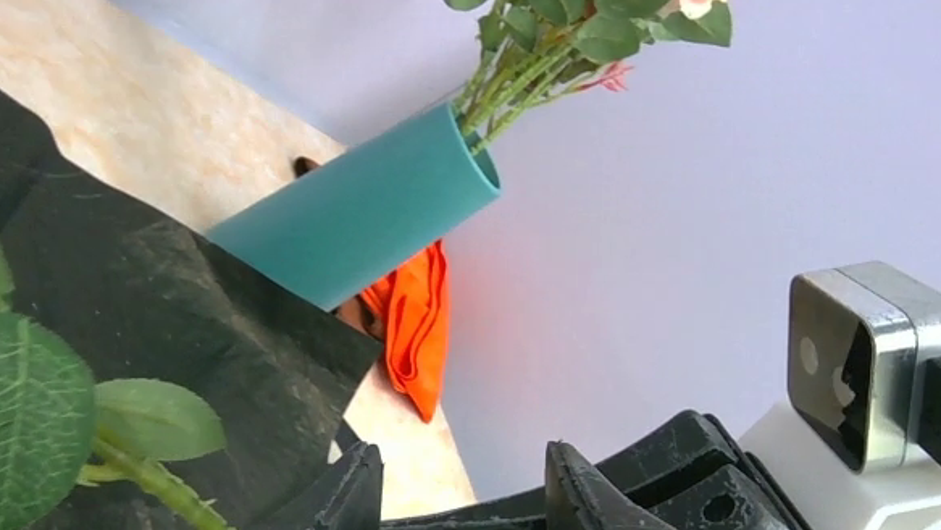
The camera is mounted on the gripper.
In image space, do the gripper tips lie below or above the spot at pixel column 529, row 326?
Below.
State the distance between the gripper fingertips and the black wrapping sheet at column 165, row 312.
Approximately 14.1 in.
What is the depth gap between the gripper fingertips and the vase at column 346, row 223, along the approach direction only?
Approximately 11.4 in.
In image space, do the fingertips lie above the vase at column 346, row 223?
No.
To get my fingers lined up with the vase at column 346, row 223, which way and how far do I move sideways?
Left by 3.0 in.
